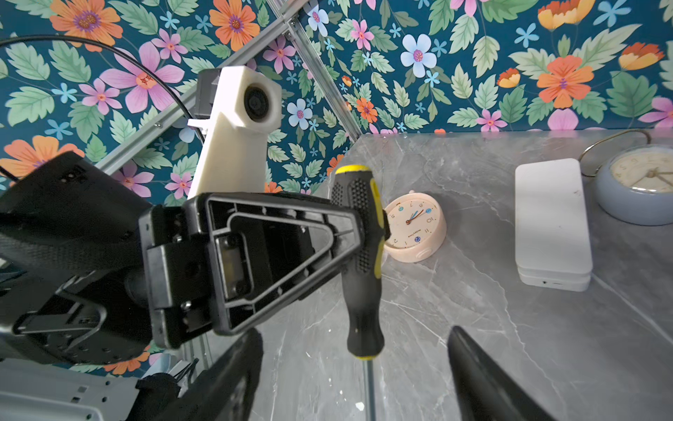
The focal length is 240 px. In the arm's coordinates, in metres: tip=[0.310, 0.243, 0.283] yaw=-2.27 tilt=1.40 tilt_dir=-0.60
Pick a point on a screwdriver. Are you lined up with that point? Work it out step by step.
Screwdriver: at (362, 291)
Going straight down, the gripper lands at: (366, 351)
Error right in the image ≈ 0.007 m
Error up in the image ≈ 0.016 m
Image right, in the arm's axes = (cos(yaw), sin(yaw)) = (cos(-2.27), sin(-2.27)) = (-0.644, -0.765)
Image up, in the arm's axes = (-sin(yaw), cos(yaw)) = (0.765, -0.644)
Move = error right * image right + error up * image up = 0.007 * (-0.644, -0.765) + 0.016 * (0.765, -0.644) = (0.008, -0.016) m
Target = tip + move = (0.310, 0.243) + (0.008, -0.016) = (0.318, 0.227) m
Length of the move = sqrt(0.008^2 + (-0.016)^2) = 0.018 m
Lined up (within 0.02 m)? 0.018 < 0.02, so yes
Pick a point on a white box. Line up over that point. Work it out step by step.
White box: at (551, 222)
Going straight down, the gripper lands at: (366, 351)
Error right in the image ≈ 0.159 m
Error up in the image ≈ 0.162 m
Image right, in the arm's axes = (cos(yaw), sin(yaw)) = (cos(-2.27), sin(-2.27)) = (-0.644, -0.765)
Image up, in the arm's axes = (-sin(yaw), cos(yaw)) = (0.765, -0.644)
Move = error right * image right + error up * image up = 0.159 * (-0.644, -0.765) + 0.162 * (0.765, -0.644) = (0.022, -0.226) m
Target = tip + move = (0.310, 0.243) + (0.022, -0.226) = (0.332, 0.017) m
Length of the move = sqrt(0.022^2 + (-0.226)^2) = 0.227 m
Lined up before moving (within 0.02 m)? 0.227 >= 0.02, so no
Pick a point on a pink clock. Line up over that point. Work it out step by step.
Pink clock: at (414, 225)
Going straight down, the gripper lands at: (366, 351)
Error right in the image ≈ 0.003 m
Error up in the image ≈ 0.264 m
Image right, in the arm's axes = (cos(yaw), sin(yaw)) = (cos(-2.27), sin(-2.27)) = (-0.644, -0.765)
Image up, in the arm's axes = (-sin(yaw), cos(yaw)) = (0.765, -0.644)
Move = error right * image right + error up * image up = 0.003 * (-0.644, -0.765) + 0.264 * (0.765, -0.644) = (0.200, -0.172) m
Target = tip + move = (0.310, 0.243) + (0.200, -0.172) = (0.510, 0.071) m
Length of the move = sqrt(0.200^2 + (-0.172)^2) = 0.264 m
Lined up before moving (within 0.02 m)? 0.264 >= 0.02, so no
